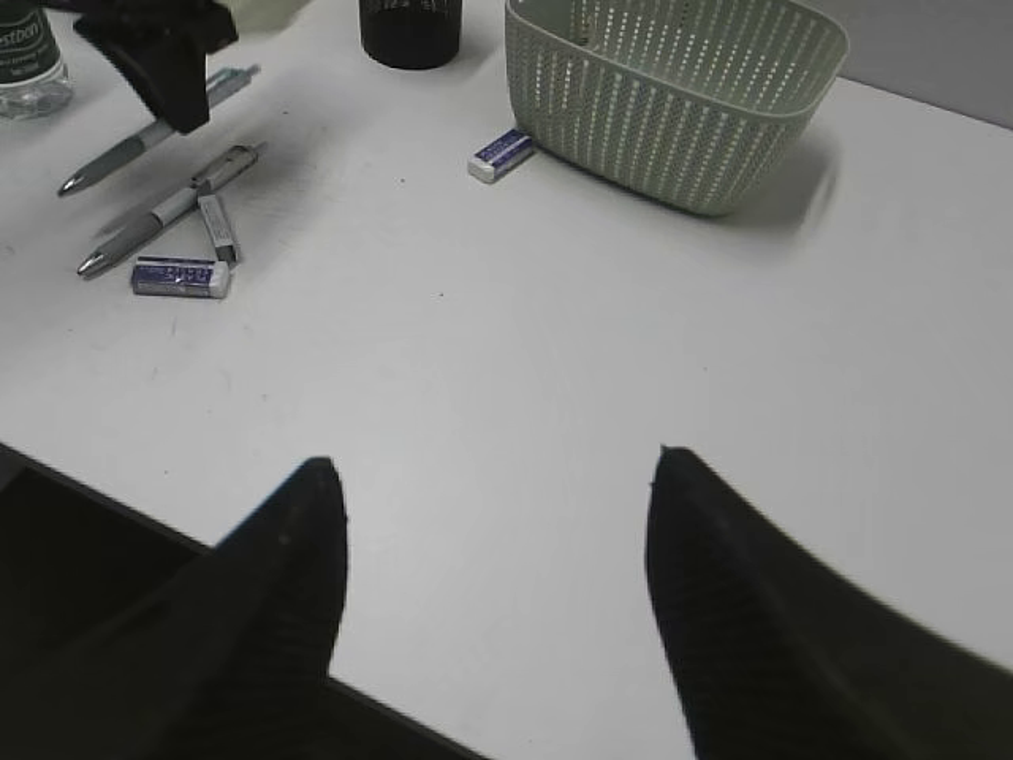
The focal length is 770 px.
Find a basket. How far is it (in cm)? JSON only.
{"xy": [675, 97], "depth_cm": 44.8}
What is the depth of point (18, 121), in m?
0.512
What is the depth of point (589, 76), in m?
0.469
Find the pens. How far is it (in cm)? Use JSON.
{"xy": [170, 211], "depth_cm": 46.2}
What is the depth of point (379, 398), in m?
0.402
